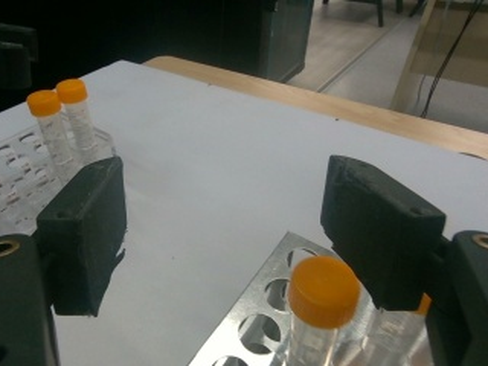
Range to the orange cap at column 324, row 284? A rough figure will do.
10 centimetres
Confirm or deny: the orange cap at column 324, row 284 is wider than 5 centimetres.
No
